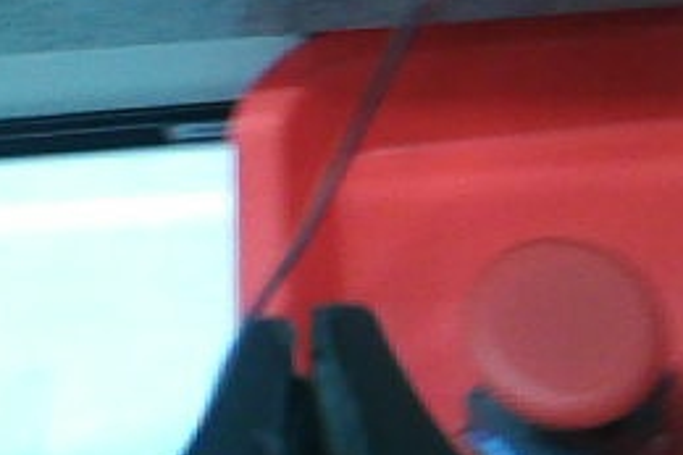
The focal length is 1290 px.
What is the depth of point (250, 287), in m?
0.312
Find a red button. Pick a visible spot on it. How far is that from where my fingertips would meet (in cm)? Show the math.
Where the fingertips would meet: pixel (330, 417), depth ≈ 11.7 cm
Red button: pixel (563, 322), depth ≈ 24.5 cm
Ahead = object depth − fingertip depth = 24.5 − 11.7 = 12.8 cm
Right of the fingertips ≈ 4.7 cm
Down from the fingertips ≈ 1.7 cm
Total distance = √(ahead² + right² + down²) = √(12.8² + 4.7² + 1.7²) = 13.7 cm
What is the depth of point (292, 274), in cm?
31.6
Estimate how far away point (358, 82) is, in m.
0.345
